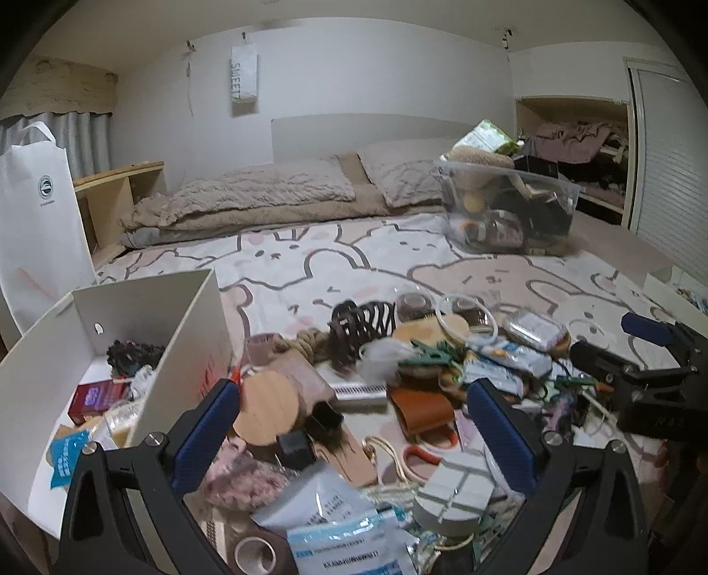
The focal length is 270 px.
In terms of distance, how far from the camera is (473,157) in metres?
0.468

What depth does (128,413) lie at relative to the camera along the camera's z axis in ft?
0.455

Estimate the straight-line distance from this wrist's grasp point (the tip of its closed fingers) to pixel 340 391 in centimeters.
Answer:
12.3

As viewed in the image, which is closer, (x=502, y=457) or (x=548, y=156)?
(x=502, y=457)

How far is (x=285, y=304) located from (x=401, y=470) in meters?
0.312

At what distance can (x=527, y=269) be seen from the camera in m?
0.491

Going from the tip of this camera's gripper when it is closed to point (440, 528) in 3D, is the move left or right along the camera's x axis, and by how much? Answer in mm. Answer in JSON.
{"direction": "right", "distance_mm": 54}

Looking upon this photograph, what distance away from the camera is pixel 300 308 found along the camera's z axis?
40.7cm

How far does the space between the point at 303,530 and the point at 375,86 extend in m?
1.463

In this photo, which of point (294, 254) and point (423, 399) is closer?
point (423, 399)

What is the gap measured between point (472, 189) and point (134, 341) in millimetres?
705

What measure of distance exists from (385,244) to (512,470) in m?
0.580

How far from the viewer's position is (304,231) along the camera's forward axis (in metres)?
0.699

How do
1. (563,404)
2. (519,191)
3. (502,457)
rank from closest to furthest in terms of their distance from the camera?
(502,457) < (563,404) < (519,191)

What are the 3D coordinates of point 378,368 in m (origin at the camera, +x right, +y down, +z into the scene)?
(0.025, 0.059, 0.243)

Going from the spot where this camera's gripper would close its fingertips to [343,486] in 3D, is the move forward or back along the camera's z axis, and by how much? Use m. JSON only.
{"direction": "forward", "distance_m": 0.021}

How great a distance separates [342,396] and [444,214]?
805 mm

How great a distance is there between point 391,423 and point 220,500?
16.0 cm

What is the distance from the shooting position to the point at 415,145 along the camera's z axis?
3.252 ft

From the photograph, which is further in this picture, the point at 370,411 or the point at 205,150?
the point at 205,150

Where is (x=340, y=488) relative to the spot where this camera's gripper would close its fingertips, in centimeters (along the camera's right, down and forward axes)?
(-0.7, 8.8, 2.0)

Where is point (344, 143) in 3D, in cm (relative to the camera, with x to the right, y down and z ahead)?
(-2.9, -73.8, 110.7)

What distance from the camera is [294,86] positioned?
921 mm

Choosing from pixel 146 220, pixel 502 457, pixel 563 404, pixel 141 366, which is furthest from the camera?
pixel 146 220

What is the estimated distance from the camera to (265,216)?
30.98 inches

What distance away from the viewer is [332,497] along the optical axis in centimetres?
14.3

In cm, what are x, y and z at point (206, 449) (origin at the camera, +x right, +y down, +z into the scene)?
(-5.0, 5.0, 7.4)
